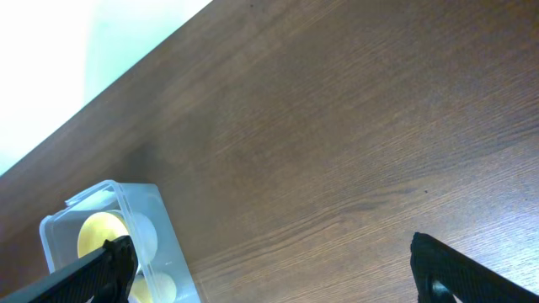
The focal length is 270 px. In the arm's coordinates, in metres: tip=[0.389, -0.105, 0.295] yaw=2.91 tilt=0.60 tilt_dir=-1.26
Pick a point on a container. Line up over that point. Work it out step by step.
Container: pixel (133, 199)
Where the gripper would land: (341, 191)
Error right in the image ≈ -0.309 m
Error up in the image ≈ -0.016 m
Image right, in the arm's axes = (cos(yaw), sin(yaw)) = (cos(2.91), sin(2.91)) = (-0.973, 0.230)
Image up, in the arm's axes = (-sin(yaw), cos(yaw)) = (-0.230, -0.973)
Move = error right · image right + error up · image up = -0.309 · (-0.973, 0.230) + (-0.016) · (-0.230, -0.973) = (0.304, -0.056) m
New position = tip + move = (0.389, -0.105) + (0.304, -0.056) = (0.693, -0.161) m
Length of the move = √(0.304² + (-0.056)²) = 0.309 m
Already lined up (within 0.02 m)? 0.309 ≥ 0.02, so no
